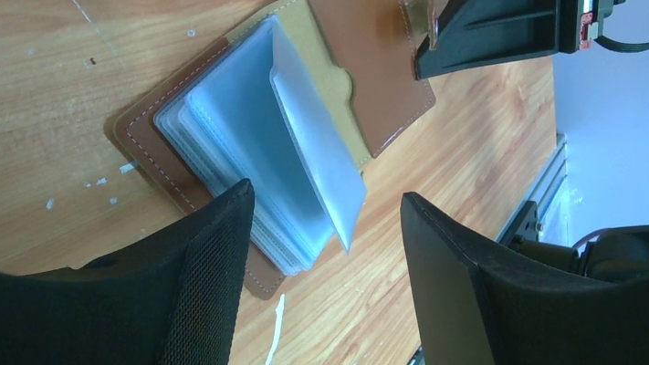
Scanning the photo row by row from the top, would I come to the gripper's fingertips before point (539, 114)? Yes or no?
no
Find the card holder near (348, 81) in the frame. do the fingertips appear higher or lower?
lower
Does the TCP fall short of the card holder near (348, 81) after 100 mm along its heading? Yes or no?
no
